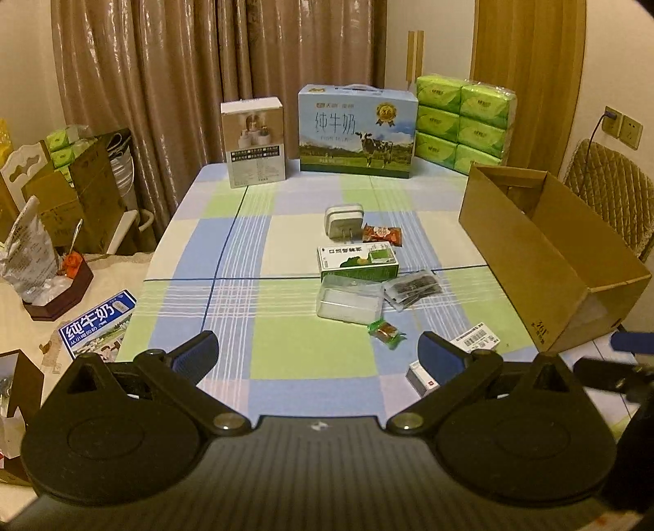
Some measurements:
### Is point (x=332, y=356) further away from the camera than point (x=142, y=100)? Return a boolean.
False

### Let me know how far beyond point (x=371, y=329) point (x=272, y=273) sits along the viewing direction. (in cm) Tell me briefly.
By about 9.4 cm.

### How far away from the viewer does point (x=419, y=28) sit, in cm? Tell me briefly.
Looks like 84.8 cm.

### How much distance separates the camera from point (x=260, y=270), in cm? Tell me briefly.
Maybe 46.8 cm.

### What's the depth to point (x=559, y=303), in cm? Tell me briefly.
Close to 29.1 cm.

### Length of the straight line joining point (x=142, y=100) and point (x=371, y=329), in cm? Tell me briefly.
Estimated: 156.5 cm.

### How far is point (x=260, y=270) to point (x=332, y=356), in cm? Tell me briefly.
Close to 18.6 cm.

